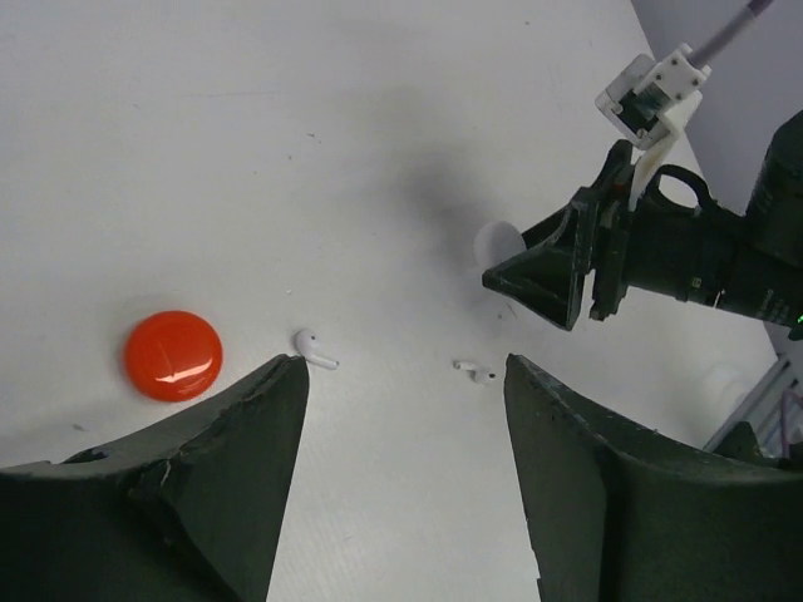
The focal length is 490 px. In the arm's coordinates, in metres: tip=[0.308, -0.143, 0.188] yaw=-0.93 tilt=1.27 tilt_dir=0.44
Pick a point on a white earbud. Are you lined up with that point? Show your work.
White earbud: at (305, 337)
Where the gripper would land, going straight down: (246, 416)
Error right in the picture: about 0.028 m
Error up in the picture: about 0.050 m
Picture right, in the arm's axes = (cos(yaw), sin(yaw)) = (cos(-0.93), sin(-0.93)) = (0.598, -0.802)
Picture up, in the arm's axes = (-sin(yaw), cos(yaw)) = (0.802, 0.598)
Move = error right * picture right + error up * picture up = 0.028 * (0.598, -0.802) + 0.050 * (0.802, 0.598) = (0.057, 0.007) m
Goal = tip + move = (0.308, -0.143) + (0.057, 0.007) = (0.365, -0.136) m
Length of the move = sqrt(0.057^2 + 0.007^2) = 0.057 m
Lined up (within 0.02 m)? 0.057 >= 0.02, so no
